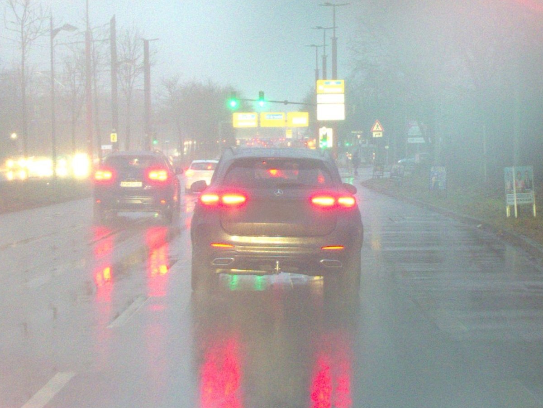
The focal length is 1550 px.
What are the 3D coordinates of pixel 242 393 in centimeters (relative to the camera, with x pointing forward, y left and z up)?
(1586, 30, -192)

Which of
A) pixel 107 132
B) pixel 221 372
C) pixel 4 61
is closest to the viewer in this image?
pixel 221 372

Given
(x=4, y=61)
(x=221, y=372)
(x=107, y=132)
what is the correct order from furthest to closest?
(x=107, y=132)
(x=4, y=61)
(x=221, y=372)

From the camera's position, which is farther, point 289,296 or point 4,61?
point 4,61

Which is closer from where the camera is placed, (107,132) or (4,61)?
(4,61)

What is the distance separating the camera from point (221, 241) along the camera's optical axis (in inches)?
629

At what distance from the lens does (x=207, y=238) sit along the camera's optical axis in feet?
52.4

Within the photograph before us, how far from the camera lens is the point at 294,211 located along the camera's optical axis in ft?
52.4

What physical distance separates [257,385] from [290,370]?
1.20 feet

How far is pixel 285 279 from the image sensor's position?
1601cm

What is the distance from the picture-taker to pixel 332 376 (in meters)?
16.0

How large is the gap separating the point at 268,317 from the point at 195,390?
1046 millimetres

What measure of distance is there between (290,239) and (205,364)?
1544mm

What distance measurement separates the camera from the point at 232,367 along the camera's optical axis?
15954 mm

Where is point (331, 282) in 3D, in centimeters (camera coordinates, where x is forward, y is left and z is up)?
(1598, -62, -80)

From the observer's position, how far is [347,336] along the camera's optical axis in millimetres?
15965

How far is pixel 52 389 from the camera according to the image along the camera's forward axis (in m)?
10.0

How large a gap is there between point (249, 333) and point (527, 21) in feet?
14.9

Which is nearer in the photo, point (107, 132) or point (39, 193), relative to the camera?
point (39, 193)

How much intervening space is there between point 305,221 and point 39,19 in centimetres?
3689

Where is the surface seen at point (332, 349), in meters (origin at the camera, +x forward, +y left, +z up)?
(15.97, -0.63, -1.49)

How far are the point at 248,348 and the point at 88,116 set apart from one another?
62.0 meters

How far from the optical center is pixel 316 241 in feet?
52.3
